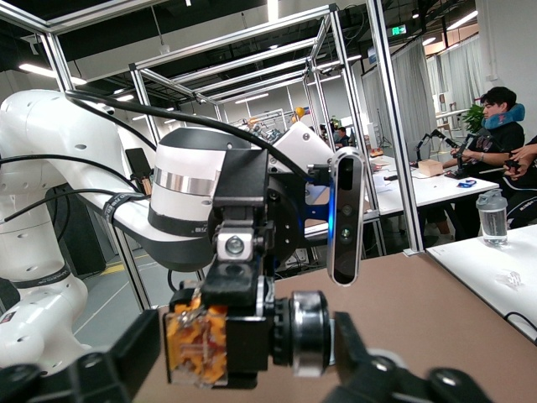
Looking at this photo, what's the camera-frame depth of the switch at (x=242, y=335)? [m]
0.138

